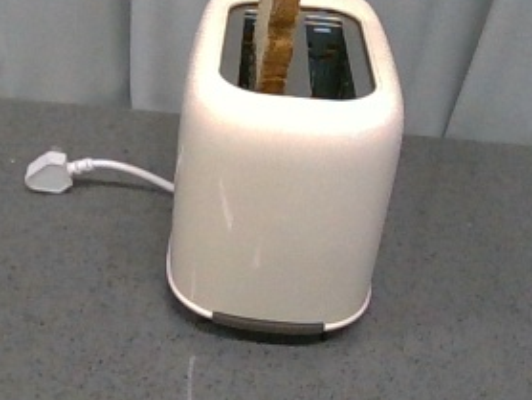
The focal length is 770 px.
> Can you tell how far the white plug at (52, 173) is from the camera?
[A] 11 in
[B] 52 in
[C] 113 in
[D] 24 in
[D] 24 in
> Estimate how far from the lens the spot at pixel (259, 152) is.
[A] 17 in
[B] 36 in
[A] 17 in
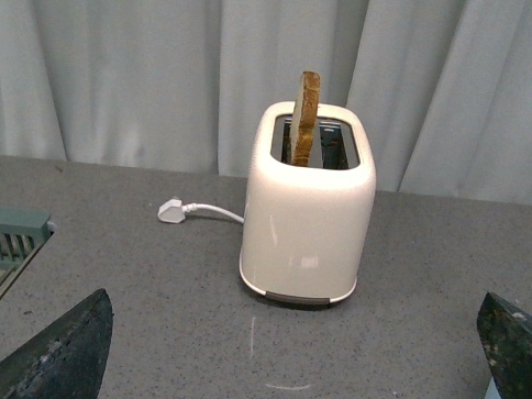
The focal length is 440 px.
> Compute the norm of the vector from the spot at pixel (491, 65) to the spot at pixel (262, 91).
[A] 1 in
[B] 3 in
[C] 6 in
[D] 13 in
[D] 13 in
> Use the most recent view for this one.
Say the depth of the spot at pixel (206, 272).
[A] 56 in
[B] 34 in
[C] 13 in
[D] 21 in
[D] 21 in
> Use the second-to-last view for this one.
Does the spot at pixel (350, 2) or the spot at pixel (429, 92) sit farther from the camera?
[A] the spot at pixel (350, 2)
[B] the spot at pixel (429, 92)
[B] the spot at pixel (429, 92)
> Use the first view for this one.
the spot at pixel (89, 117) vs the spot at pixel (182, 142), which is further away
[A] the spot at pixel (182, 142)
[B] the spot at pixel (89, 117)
[B] the spot at pixel (89, 117)
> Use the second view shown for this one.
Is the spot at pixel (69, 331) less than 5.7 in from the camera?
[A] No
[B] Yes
[B] Yes
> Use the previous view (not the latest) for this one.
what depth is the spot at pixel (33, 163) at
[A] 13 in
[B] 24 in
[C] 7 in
[B] 24 in
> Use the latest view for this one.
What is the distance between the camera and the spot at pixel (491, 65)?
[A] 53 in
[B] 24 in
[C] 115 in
[B] 24 in
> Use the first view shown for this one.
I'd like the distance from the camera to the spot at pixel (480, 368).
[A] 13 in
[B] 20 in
[B] 20 in
